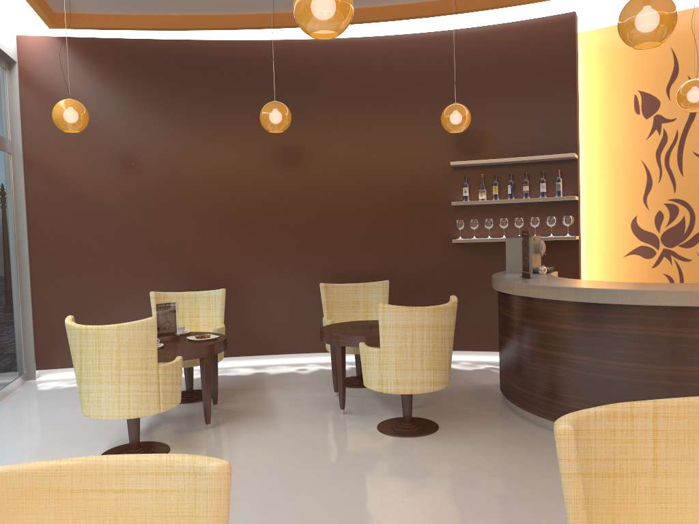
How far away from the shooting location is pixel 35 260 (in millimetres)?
6739

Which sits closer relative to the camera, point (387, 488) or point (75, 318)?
point (387, 488)

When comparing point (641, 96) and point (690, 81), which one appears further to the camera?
point (641, 96)

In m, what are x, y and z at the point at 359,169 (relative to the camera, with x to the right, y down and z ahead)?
(0.12, -1.09, 7.14)

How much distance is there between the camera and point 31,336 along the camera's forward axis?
265 inches

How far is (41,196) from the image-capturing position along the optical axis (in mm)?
6725

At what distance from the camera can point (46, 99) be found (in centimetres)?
669

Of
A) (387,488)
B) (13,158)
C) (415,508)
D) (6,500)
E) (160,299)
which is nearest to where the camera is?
(6,500)

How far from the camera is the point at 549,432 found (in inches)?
177

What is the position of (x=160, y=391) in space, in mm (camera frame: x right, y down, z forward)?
(-1275, 878, 4088)

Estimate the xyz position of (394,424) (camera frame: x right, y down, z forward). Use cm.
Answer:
(35, 127, 474)

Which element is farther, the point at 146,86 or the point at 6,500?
the point at 146,86

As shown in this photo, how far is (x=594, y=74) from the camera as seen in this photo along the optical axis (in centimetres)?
710

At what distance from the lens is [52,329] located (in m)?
6.80

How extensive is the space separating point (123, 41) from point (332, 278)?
141 inches

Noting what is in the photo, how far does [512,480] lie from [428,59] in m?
4.94

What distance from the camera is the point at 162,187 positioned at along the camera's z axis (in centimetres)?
697

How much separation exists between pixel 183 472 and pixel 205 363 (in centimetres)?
342

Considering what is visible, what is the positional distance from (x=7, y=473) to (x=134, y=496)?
0.99 ft

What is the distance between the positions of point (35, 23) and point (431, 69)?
4.34 metres

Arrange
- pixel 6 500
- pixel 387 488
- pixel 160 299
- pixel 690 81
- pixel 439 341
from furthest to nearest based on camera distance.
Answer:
pixel 160 299, pixel 690 81, pixel 439 341, pixel 387 488, pixel 6 500

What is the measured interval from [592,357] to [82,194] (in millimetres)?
5555

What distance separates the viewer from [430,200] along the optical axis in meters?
7.06
